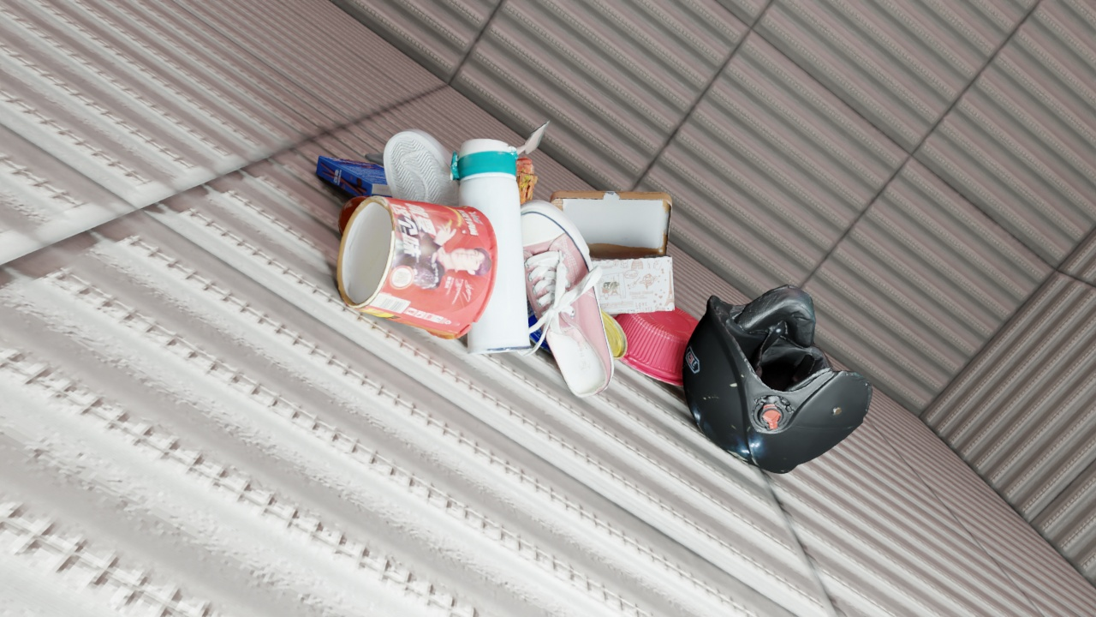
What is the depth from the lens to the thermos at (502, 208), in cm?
82.7
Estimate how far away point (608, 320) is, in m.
0.98
